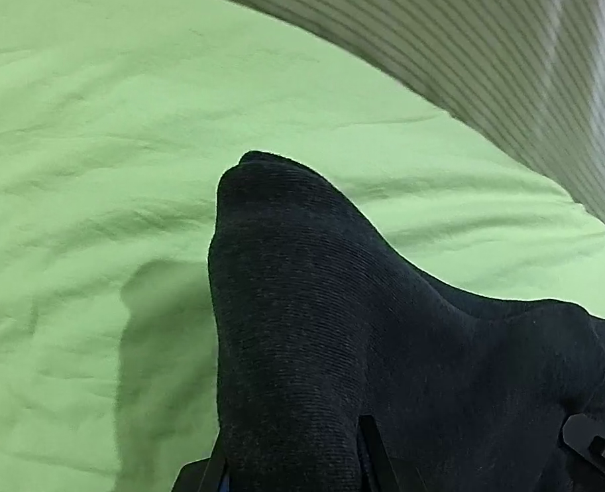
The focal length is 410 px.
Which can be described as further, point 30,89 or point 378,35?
point 378,35

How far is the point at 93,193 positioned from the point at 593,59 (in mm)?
400

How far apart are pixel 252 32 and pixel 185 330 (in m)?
0.195

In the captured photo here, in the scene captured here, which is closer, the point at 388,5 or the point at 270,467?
the point at 270,467

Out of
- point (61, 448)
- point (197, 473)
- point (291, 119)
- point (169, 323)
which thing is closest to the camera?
point (197, 473)

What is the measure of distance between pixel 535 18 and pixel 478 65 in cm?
6.9

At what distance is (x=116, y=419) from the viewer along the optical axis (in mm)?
145

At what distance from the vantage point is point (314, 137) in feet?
0.818

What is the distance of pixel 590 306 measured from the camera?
1.276 feet

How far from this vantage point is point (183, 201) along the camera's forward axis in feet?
0.645

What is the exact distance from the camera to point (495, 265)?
0.316 metres

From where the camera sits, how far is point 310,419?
0.291 feet

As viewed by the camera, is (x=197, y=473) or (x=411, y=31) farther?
(x=411, y=31)

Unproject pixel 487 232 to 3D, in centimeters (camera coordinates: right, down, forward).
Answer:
(15.6, -1.6, 32.2)

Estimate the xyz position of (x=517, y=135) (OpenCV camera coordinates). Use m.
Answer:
(0.214, -0.120, 0.364)

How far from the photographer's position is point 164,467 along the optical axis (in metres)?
0.146

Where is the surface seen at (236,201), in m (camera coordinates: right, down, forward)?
(-0.021, -0.014, 0.127)

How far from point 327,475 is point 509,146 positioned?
0.394 m

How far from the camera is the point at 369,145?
273 mm

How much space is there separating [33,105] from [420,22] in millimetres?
266

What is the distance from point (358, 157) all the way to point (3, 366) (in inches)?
9.14

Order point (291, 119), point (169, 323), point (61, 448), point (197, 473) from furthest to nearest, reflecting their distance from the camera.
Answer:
1. point (291, 119)
2. point (169, 323)
3. point (61, 448)
4. point (197, 473)

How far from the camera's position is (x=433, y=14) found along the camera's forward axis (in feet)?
0.871
